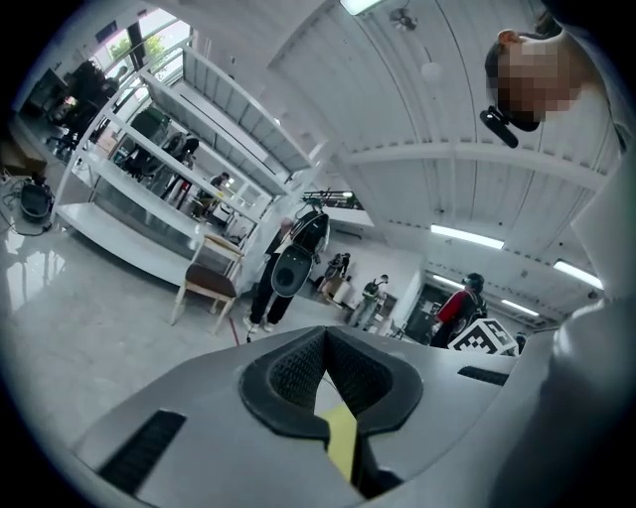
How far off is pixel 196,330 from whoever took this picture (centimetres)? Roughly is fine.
Somewhere near 86 cm.
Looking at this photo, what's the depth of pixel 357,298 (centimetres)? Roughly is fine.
Depth: 441 cm.
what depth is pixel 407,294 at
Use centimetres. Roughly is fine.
Maybe 388 cm.
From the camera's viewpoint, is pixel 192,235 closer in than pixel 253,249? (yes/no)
yes
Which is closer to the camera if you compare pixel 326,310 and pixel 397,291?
Pixel 326,310, I think.
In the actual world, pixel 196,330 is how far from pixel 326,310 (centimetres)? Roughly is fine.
It's about 270 cm.
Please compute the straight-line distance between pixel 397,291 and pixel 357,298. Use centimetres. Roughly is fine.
roughly 119 cm
